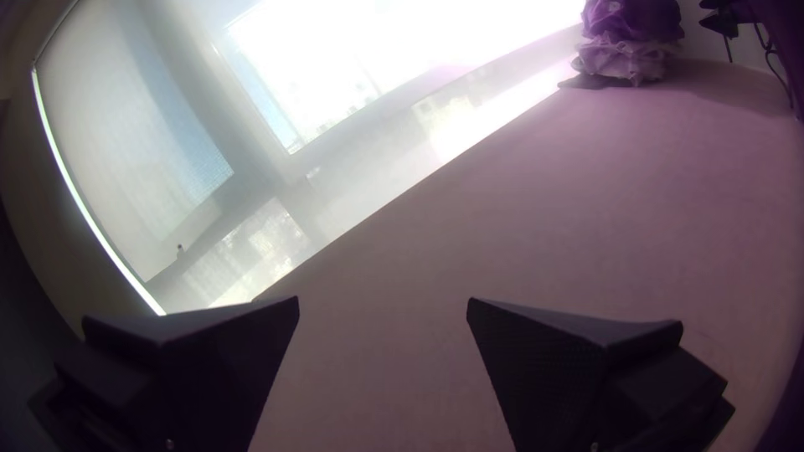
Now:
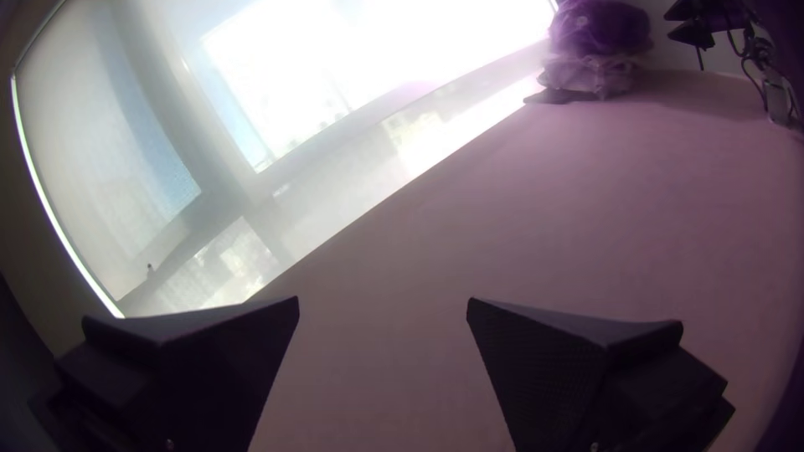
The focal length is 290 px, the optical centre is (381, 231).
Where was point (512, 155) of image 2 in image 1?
[546, 140]
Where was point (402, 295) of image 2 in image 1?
[435, 276]
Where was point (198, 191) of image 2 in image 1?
[231, 171]
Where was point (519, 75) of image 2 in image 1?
[551, 61]
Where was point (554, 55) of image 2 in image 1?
[588, 40]
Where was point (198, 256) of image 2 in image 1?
[227, 239]
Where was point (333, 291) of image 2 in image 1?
[365, 272]
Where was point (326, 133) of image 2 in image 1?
[358, 116]
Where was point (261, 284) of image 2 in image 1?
[290, 267]
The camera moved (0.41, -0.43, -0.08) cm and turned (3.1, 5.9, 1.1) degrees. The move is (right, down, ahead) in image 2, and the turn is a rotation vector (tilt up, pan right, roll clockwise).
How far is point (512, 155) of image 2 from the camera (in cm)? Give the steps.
Same point in image 1: (546, 140)
Lens distortion: too large to triangulate
Depth ≈ 38.3 cm
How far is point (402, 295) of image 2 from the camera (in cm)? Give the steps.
Same point in image 1: (435, 276)
Lens distortion: small
Without the rotation = (435, 276) rotated by (-3.1, -5.9, -1.1) degrees = (406, 291)
Shift in x = 406 - 402 = 4 px, too small to triangulate
Depth ≈ 27.0 cm
